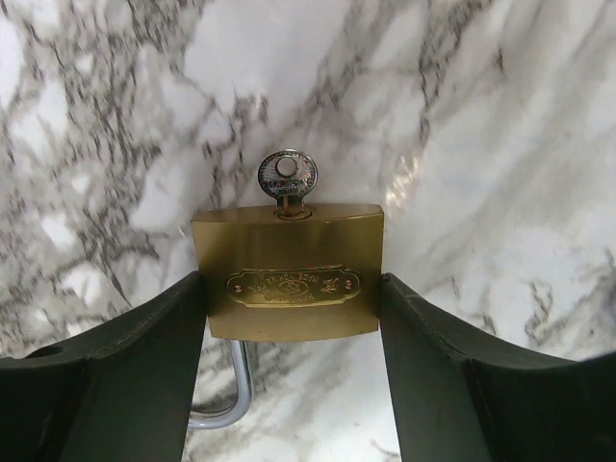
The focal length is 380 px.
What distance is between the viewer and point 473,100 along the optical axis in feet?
0.425

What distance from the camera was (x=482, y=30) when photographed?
0.121 metres

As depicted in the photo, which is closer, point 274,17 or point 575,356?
point 274,17

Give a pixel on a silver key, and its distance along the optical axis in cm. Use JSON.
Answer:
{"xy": [286, 180], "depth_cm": 12.5}

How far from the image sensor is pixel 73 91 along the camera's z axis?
0.411 ft

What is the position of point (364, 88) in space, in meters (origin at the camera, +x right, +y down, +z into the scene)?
(0.018, -0.050, 0.127)

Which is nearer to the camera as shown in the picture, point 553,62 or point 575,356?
point 553,62

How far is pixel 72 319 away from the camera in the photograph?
0.162 metres

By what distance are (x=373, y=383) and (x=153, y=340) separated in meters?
0.121

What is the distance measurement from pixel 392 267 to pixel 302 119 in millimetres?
69

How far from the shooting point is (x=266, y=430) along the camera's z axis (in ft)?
0.631

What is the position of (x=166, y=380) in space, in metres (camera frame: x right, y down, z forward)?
(-0.039, 0.039, 0.101)

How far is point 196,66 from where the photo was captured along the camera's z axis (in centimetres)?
12.3

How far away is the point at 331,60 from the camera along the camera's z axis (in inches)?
4.86

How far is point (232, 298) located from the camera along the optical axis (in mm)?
138

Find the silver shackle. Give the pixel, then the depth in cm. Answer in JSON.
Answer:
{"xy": [243, 390], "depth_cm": 17.7}

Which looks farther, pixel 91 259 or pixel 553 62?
pixel 91 259

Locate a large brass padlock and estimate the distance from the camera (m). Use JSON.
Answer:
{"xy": [287, 274], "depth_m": 0.131}

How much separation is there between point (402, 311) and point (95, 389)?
0.077 m

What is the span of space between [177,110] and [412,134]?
0.082m
